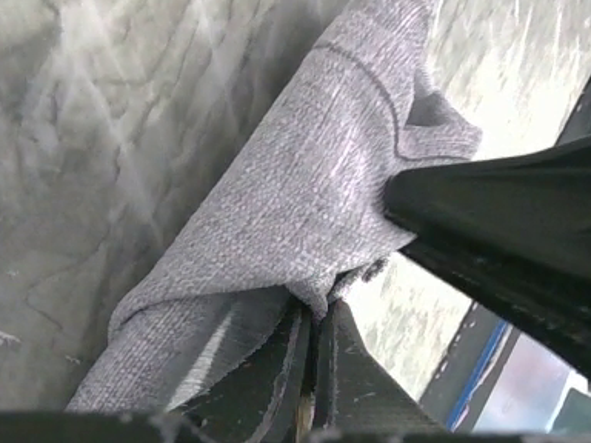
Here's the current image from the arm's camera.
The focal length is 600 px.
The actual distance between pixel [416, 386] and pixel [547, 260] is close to 22.0 cm.
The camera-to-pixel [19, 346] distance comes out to 11.9 cm.
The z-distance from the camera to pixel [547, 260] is 9.7 cm.
